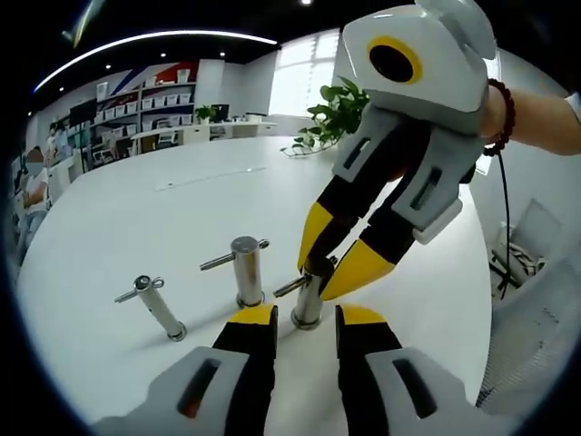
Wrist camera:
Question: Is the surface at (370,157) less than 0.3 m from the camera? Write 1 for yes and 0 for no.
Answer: 1

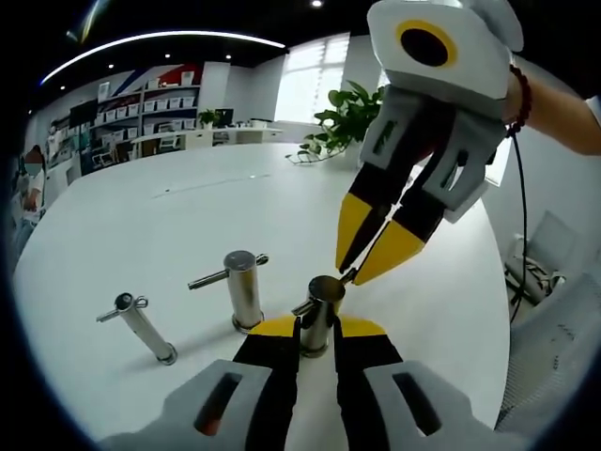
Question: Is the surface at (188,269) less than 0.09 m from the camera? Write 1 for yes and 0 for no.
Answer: 0

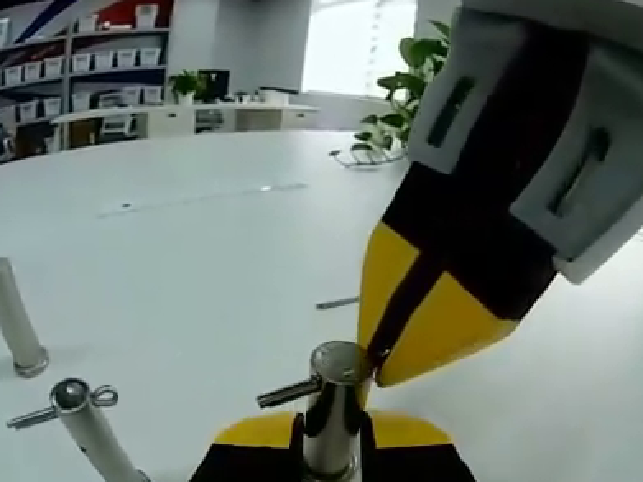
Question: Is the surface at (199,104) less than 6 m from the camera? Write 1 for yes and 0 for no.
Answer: 1

